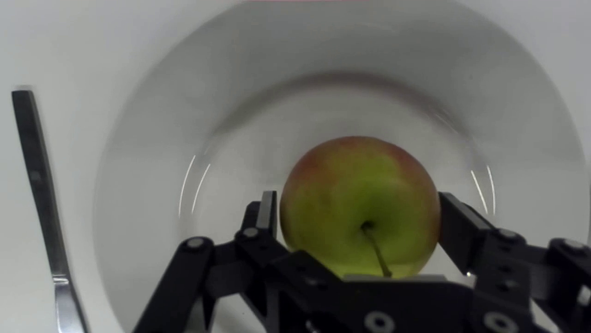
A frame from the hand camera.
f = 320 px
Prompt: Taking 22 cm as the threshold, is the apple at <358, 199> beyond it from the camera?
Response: Nope.

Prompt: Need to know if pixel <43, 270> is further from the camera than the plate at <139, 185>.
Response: Yep.

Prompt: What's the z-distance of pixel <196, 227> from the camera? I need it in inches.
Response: Around 7.1 in.

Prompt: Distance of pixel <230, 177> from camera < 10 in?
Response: Yep.

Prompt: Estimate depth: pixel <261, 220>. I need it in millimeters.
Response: Estimated at 128 mm.

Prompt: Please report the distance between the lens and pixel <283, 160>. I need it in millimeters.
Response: That's 175 mm.

